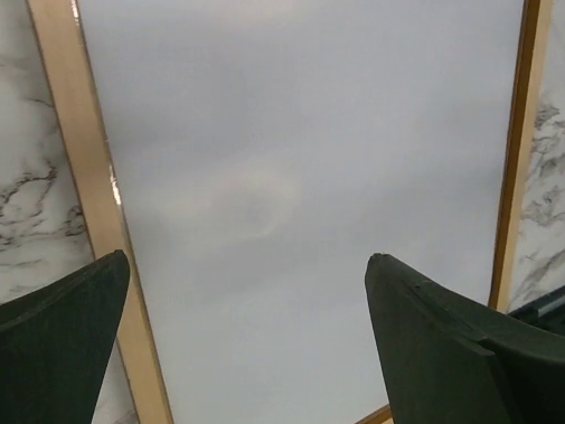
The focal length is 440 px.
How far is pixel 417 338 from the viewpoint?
4.02 inches

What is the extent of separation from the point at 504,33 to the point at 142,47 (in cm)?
26.8

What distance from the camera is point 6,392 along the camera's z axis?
0.252 feet

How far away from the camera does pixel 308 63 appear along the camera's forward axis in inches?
9.85

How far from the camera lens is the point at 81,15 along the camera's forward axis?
0.606 ft

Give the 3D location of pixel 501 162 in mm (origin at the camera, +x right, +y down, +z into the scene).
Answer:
(187, -42, 377)

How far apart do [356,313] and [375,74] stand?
0.578 feet

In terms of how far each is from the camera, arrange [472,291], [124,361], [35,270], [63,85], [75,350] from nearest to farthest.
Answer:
[75,350] < [63,85] < [35,270] < [124,361] < [472,291]

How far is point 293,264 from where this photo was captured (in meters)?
0.291

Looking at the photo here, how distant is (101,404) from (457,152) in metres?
0.301

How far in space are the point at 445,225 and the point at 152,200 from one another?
24.3 cm

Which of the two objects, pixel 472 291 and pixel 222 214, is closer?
pixel 222 214

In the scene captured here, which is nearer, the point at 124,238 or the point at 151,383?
the point at 124,238

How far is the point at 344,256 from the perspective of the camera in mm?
313

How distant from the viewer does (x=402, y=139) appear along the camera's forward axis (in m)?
0.307

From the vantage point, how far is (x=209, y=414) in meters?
0.294

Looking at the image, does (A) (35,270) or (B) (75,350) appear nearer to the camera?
(B) (75,350)

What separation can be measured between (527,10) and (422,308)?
312 millimetres

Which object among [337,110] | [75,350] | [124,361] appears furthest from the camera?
[337,110]

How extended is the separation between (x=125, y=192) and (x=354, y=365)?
0.237m

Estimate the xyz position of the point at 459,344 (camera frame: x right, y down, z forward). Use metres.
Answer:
(0.032, 0.024, 0.080)

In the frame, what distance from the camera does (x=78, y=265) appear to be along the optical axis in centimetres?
21.8

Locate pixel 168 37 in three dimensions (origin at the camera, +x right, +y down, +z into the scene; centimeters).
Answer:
(-5.5, -8.3, 20.7)
